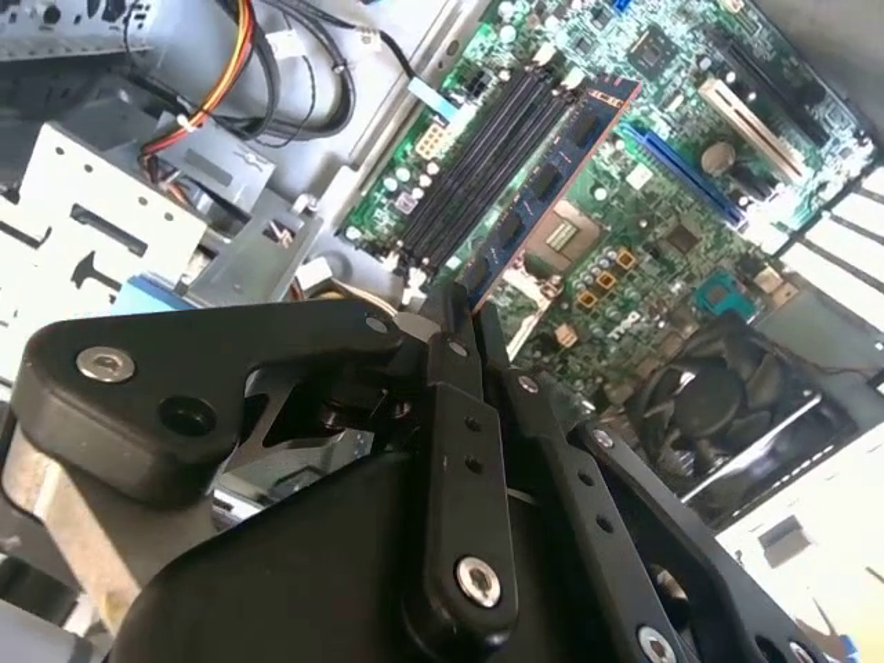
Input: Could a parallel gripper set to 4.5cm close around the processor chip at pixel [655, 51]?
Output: Yes
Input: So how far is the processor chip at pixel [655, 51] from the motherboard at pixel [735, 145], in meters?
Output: About 0.079m apart.
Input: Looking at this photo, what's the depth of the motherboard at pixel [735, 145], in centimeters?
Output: 33.3cm, roughly.
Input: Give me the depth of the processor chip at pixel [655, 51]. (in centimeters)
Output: Close to 30.7cm.
